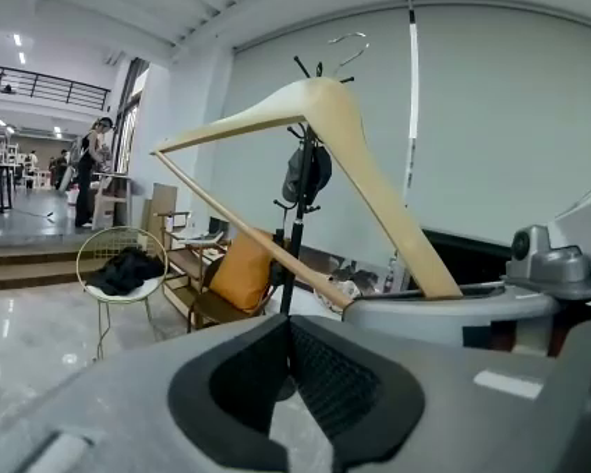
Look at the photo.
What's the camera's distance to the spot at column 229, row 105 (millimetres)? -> 1814 mm
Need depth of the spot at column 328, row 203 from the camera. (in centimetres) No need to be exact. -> 136 cm
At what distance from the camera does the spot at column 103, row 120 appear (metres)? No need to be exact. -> 1.88 m
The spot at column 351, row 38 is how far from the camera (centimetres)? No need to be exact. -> 113 cm
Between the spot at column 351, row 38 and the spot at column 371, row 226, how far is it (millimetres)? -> 1378 mm
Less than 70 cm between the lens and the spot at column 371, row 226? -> No
